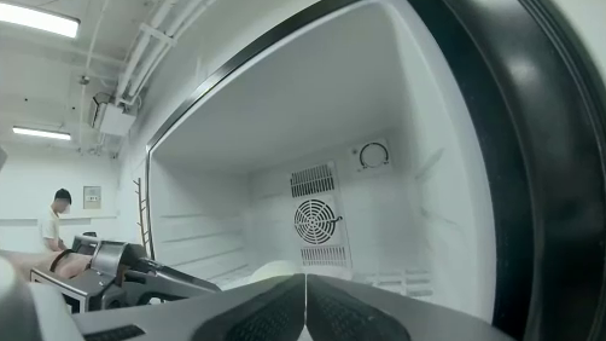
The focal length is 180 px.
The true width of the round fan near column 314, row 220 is 0.076m.
